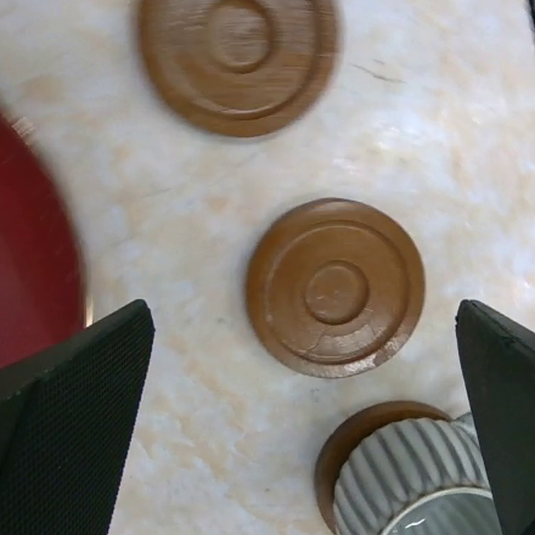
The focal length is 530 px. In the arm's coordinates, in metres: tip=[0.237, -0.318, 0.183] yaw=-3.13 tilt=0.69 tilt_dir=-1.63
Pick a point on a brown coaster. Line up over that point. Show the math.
Brown coaster: pixel (236, 10)
Where the gripper would land: (287, 231)
Offset right in the image: about -0.028 m
Offset up in the image: about 0.120 m
Image right, in the arm's axes = (cos(yaw), sin(yaw)) = (cos(-3.13), sin(-3.13)) = (-1.000, -0.012)
Image up, in the arm's axes = (-sin(yaw), cos(yaw)) = (0.012, -1.000)
Move = offset right * image right + offset up * image up = -0.028 * (-1.000, -0.012) + 0.120 * (0.012, -1.000) = (0.029, -0.120) m
Goal = tip + move = (0.237, -0.318) + (0.029, -0.120) = (0.266, -0.438) m
Length of the move = sqrt(0.029^2 + (-0.120)^2) = 0.123 m
Lined up before the move (within 0.02 m)? 0.123 >= 0.02, so no
